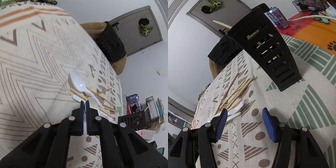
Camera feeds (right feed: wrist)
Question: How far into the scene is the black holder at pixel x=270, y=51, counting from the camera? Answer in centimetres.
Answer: 9.0 centimetres

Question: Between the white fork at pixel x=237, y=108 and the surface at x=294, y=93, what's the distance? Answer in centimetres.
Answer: 12.9 centimetres

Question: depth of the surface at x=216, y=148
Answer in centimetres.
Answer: 14.3 centimetres

